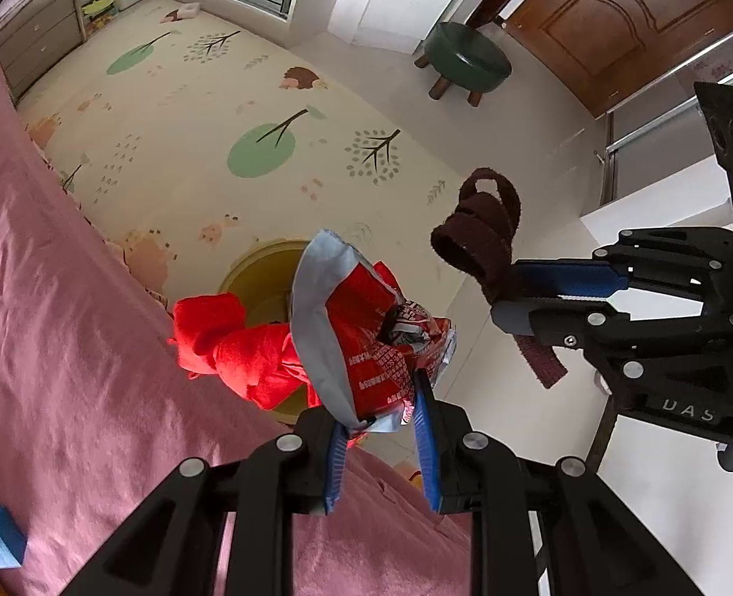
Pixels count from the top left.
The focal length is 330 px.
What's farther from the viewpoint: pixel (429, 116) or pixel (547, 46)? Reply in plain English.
That's pixel (547, 46).
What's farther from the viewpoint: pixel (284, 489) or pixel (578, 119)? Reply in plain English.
That's pixel (578, 119).
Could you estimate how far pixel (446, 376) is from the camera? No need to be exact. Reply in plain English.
It's roughly 85 cm from the lens.
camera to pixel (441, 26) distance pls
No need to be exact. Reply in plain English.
It's about 86 cm away.
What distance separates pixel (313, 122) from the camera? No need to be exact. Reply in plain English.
Roughly 86 cm.
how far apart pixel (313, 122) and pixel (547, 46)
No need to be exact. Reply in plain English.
Roughly 183 cm.
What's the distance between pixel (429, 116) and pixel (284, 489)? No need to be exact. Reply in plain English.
Best guess: 121 cm.
